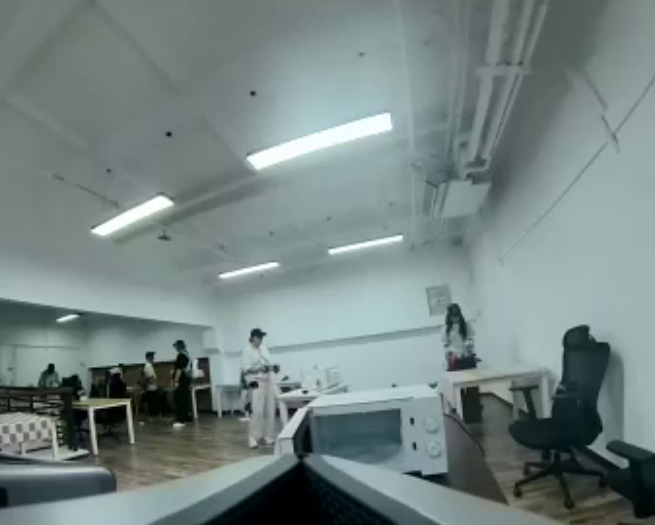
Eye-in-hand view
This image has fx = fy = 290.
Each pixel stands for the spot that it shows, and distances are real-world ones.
Operator: How far is pixel column 156, row 257 away from pixel column 84, row 267? Reply in plain English.
Robot: 1.48 m
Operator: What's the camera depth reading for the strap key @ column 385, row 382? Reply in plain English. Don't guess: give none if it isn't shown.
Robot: none
Operator: Say the depth of pixel column 407, row 267. Reply in plain English.
Robot: Depth: 5.66 m.
